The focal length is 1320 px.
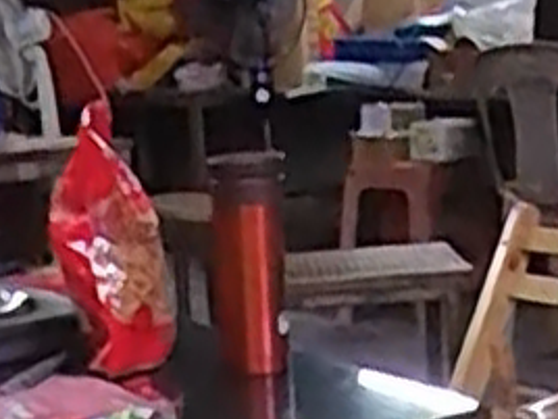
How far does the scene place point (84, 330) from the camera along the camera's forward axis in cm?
127.5

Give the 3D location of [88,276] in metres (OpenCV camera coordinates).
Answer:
(-0.173, 0.061, 1.200)

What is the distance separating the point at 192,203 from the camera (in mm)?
2591

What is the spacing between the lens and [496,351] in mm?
1777

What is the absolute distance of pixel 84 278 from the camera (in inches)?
47.38

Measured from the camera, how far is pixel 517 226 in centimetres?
186.1

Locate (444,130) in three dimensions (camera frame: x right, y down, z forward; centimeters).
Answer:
(34.6, -16.5, 277.1)

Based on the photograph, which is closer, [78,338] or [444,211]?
[78,338]

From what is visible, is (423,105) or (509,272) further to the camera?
(423,105)

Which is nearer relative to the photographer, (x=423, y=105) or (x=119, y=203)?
(x=119, y=203)

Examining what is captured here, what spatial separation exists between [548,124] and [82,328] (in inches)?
57.32

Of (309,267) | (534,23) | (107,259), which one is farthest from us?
(534,23)

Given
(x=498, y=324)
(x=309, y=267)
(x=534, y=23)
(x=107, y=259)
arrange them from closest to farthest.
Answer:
(x=107, y=259) < (x=498, y=324) < (x=309, y=267) < (x=534, y=23)

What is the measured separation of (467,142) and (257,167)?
1.599m

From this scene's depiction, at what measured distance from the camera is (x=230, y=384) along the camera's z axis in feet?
4.195

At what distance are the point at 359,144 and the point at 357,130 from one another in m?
0.033

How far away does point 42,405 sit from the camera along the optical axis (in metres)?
1.014

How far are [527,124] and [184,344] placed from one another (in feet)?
4.726

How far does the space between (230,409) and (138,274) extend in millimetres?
172

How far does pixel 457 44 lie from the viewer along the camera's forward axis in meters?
2.784

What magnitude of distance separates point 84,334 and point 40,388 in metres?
0.238

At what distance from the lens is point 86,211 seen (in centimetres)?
118.6

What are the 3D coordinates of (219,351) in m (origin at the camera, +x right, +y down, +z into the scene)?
(-0.058, 0.138, 1.287)
